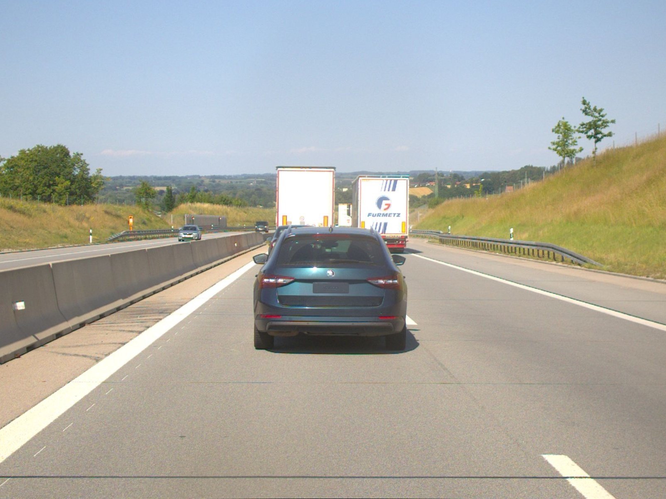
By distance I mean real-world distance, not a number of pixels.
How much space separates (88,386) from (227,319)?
8.91 metres

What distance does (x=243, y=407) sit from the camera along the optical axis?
38.1ft

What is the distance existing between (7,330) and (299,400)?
540cm

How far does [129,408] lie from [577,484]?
4.39 m

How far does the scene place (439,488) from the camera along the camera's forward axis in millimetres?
8180

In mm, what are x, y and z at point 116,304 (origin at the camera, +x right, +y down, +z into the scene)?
(-3658, 922, 24069)

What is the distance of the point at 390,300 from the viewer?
14643 mm

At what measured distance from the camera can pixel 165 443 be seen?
32.0ft

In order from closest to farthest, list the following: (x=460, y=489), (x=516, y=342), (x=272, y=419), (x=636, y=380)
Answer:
(x=460, y=489)
(x=272, y=419)
(x=636, y=380)
(x=516, y=342)

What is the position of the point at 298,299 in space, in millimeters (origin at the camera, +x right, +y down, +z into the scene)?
(-352, 504, 14568)

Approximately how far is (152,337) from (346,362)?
3783 mm

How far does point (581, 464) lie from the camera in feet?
29.6

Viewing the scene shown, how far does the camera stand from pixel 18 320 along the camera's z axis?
667 inches

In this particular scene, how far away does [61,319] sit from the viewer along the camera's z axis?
19.3m

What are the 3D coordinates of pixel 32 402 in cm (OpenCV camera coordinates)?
(-251, 127, 1192)

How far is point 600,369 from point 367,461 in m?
6.30

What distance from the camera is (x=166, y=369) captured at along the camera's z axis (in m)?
14.4

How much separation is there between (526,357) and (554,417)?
4894 mm

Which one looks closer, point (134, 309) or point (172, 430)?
point (172, 430)

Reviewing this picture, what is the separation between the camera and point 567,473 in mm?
8648

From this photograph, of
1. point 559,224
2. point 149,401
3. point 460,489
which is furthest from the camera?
point 559,224

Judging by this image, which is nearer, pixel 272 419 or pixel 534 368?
pixel 272 419

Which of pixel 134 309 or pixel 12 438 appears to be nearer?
pixel 12 438
